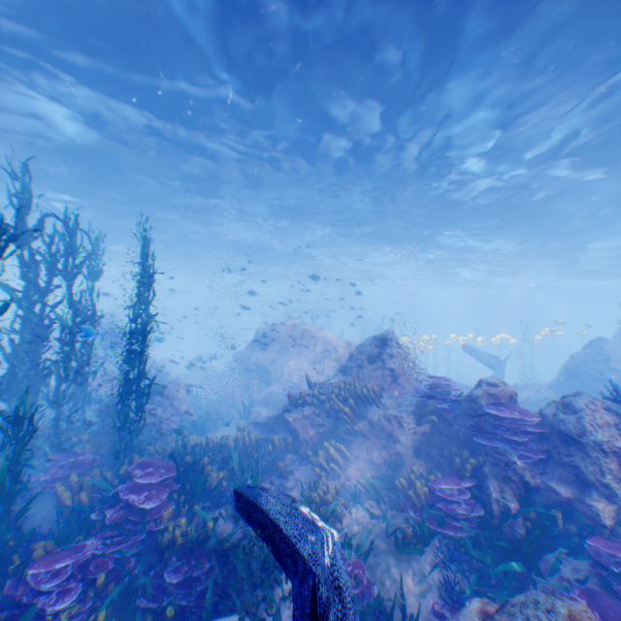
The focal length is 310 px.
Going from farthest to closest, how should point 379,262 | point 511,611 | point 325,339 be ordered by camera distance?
point 379,262, point 325,339, point 511,611

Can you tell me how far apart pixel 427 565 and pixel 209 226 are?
23585 millimetres

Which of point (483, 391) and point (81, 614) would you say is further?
point (483, 391)

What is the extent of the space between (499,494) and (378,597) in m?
3.22

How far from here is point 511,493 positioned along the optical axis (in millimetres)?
6484

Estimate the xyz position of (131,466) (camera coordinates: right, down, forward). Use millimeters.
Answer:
(-3804, 3309, 6598)

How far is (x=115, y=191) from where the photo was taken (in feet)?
61.3

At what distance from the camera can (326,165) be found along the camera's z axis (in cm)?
1502

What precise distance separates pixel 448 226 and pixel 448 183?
6.38 meters

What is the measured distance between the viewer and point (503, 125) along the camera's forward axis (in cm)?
1185

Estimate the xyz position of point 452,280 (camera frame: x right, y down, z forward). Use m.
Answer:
(18.40, -3.83, 40.19)

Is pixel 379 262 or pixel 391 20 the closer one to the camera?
pixel 391 20

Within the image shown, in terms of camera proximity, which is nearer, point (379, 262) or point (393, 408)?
point (393, 408)

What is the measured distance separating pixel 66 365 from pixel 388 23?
12705 millimetres

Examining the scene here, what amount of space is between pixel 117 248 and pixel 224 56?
1091 inches

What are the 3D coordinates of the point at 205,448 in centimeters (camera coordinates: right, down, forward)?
(-300, 393, 884)

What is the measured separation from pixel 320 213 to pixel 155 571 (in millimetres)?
19205

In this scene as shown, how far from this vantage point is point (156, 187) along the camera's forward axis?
59.0ft

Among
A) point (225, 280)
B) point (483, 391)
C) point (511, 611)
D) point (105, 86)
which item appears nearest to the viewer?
point (511, 611)

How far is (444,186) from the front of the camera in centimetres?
1656

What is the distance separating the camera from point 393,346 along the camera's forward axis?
424 inches

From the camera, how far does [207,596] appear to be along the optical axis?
4.95 metres

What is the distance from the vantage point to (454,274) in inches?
1432
